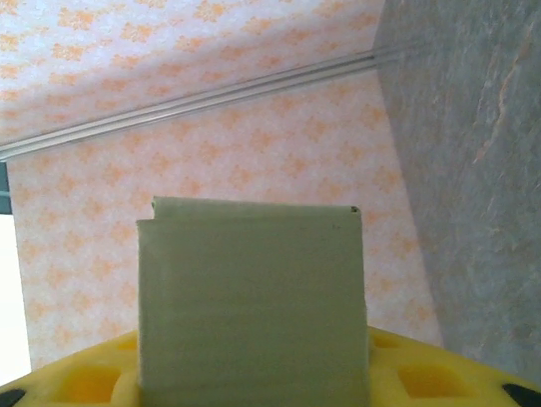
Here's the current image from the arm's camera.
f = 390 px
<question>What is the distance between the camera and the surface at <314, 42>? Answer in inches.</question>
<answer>29.8 inches</answer>
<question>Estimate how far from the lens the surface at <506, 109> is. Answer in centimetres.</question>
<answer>35.5 centimetres</answer>
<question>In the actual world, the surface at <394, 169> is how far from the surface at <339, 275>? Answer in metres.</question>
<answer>0.814 metres</answer>
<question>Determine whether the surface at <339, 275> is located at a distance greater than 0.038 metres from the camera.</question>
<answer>yes</answer>
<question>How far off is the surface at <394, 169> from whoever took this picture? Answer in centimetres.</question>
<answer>83.8 centimetres</answer>
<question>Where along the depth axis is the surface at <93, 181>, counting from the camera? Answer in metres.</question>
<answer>0.925 metres</answer>
